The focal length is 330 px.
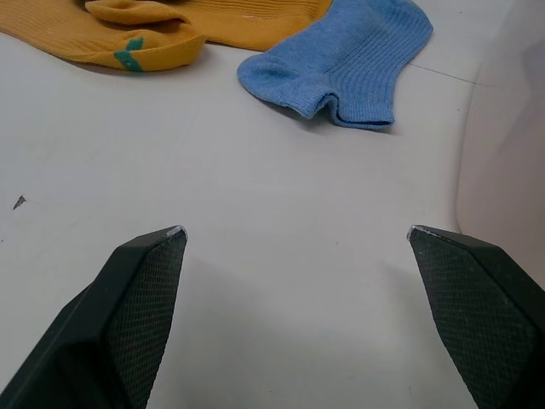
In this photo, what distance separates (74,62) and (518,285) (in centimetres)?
23.9

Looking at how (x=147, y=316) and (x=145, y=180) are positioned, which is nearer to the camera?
(x=147, y=316)

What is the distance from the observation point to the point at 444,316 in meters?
0.09

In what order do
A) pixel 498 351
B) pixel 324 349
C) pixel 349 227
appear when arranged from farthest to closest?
pixel 349 227 → pixel 324 349 → pixel 498 351

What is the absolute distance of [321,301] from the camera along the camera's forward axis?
119 millimetres

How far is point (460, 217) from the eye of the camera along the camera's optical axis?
13.9 cm

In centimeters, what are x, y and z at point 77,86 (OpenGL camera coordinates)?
(-10.9, 6.6, -18.5)

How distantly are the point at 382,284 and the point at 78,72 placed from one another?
0.20 metres

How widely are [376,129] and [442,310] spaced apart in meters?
0.12

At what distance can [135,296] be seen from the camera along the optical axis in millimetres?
66

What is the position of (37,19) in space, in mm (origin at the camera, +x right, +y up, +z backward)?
(-159, 125, -223)

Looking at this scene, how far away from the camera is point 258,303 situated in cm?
11.6

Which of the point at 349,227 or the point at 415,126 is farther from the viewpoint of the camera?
the point at 415,126

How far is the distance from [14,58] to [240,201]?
174mm

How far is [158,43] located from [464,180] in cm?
19.0

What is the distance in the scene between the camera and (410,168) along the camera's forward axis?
0.17 m

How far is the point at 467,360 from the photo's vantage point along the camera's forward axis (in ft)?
0.24

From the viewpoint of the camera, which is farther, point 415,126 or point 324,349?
point 415,126

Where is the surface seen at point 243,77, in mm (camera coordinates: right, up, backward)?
(-18, 76, -203)

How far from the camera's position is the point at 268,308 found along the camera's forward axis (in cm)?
11.5

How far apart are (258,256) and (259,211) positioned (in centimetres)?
2.2

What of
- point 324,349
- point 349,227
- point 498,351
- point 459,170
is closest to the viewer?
point 498,351

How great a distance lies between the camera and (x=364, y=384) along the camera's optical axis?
10.3 centimetres
